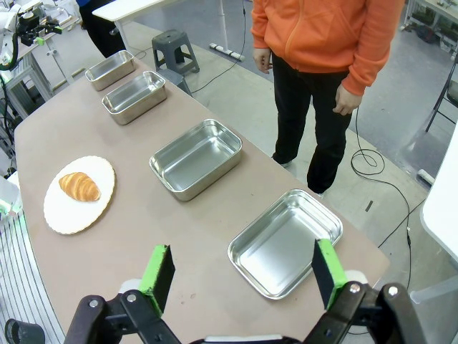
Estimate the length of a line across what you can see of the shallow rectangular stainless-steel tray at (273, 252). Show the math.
True size ≈ 18.4 cm
Opposite edges: (247, 280), (322, 205)
Size in the image = √((322 - 247)² + (280 - 205)²) = 106 px
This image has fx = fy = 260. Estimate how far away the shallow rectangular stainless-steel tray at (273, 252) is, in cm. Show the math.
Depth = focal length · true size / size in the image = 260 · 18.4 / 106 = 45.1 cm
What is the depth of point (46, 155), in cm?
67.3
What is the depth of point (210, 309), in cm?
40.7
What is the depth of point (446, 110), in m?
1.713
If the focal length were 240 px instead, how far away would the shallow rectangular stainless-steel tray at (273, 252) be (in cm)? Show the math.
Depth = focal length · true size / size in the image = 240 · 18.4 / 106 = 41.7 cm
